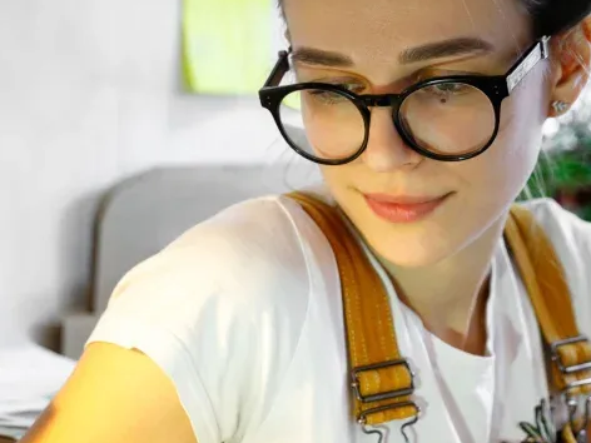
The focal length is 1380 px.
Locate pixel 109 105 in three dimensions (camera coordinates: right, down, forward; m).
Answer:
(-0.23, -0.15, 1.73)

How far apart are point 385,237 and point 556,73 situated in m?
0.21

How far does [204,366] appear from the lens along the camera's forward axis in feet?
2.93

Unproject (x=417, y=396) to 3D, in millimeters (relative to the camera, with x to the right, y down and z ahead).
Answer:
(89, 128, 1026)

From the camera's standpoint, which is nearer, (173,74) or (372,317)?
(372,317)

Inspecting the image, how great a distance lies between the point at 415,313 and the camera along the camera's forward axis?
106 centimetres

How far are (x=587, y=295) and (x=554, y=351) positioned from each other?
70 mm

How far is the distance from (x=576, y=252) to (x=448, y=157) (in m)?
0.28

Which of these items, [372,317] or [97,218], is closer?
[372,317]

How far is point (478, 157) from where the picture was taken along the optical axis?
985 millimetres

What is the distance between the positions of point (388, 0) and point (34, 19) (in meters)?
0.73

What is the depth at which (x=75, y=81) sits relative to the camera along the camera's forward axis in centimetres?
167

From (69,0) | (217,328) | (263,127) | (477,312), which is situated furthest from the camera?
(263,127)

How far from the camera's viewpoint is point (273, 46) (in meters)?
2.10

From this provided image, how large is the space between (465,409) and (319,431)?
149 mm

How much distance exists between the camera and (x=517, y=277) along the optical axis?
3.83 feet

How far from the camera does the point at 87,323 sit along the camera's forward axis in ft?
5.27

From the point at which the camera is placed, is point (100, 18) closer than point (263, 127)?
Yes

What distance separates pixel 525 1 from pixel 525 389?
0.31 metres

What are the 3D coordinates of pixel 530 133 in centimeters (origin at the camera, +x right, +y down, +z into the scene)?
(17, -6, 104)

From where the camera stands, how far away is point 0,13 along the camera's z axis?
154 cm

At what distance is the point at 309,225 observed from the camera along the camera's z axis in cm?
103

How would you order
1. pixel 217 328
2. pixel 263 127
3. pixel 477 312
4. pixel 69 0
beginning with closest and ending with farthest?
pixel 217 328 → pixel 477 312 → pixel 69 0 → pixel 263 127
